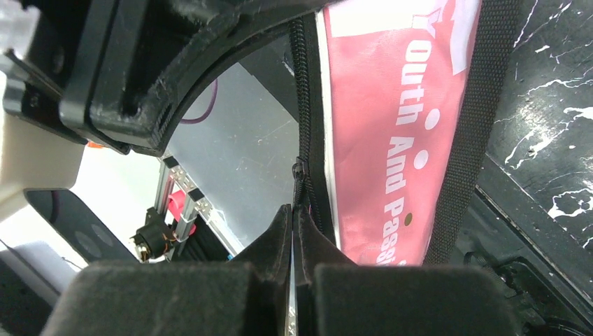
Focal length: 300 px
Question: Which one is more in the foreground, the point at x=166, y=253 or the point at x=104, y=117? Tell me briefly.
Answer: It's the point at x=104, y=117.

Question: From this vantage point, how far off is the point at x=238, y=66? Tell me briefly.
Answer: That's 473 mm.

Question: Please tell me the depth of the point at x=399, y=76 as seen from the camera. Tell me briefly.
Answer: The depth is 134 mm.

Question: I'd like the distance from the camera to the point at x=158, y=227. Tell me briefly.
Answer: 919 mm.

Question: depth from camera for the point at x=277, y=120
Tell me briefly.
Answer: The point at x=277, y=120 sits about 466 mm away.

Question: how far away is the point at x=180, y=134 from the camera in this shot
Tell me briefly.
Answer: Approximately 691 mm.

